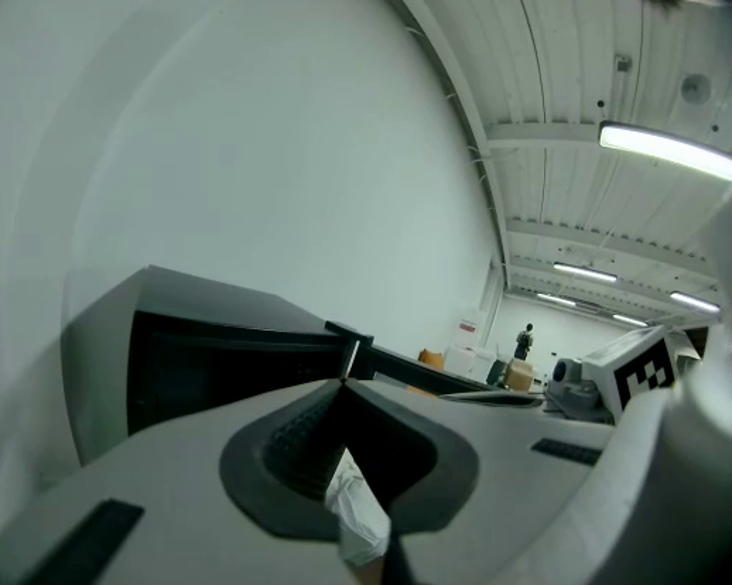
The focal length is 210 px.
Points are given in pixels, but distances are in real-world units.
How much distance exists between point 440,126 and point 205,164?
4.804 feet

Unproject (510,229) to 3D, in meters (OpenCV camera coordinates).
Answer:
(2.302, -0.949, 3.008)

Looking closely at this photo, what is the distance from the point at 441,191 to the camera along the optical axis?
4.514 feet

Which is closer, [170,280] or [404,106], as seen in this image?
[170,280]

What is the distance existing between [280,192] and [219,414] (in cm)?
63.7

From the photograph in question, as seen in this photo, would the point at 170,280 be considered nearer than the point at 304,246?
Yes

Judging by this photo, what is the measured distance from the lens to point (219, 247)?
0.471 m

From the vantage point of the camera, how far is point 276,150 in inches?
19.98

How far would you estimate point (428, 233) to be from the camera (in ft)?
4.410

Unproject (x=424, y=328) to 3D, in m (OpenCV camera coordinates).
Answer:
(0.462, 0.284, 1.669)

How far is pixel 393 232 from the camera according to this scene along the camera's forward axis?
1044mm

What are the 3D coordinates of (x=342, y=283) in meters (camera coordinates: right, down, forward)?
(-0.094, -0.037, 0.860)

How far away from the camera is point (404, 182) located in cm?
102.1

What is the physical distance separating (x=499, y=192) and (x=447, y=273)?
1358 mm

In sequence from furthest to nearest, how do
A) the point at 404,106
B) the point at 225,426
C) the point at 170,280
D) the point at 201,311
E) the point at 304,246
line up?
1. the point at 404,106
2. the point at 304,246
3. the point at 170,280
4. the point at 201,311
5. the point at 225,426

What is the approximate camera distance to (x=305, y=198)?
631 millimetres

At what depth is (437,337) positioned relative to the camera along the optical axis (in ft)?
6.507

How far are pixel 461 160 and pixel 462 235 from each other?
2.191 feet

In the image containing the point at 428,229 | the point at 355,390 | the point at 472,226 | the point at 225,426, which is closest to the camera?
the point at 225,426

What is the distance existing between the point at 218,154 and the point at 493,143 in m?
2.103

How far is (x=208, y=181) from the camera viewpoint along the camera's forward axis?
0.398 m

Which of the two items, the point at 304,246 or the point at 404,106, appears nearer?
the point at 304,246
